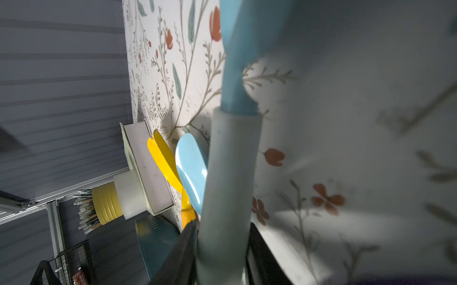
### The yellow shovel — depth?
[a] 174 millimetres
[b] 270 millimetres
a

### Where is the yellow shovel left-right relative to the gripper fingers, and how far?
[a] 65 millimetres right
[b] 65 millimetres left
b

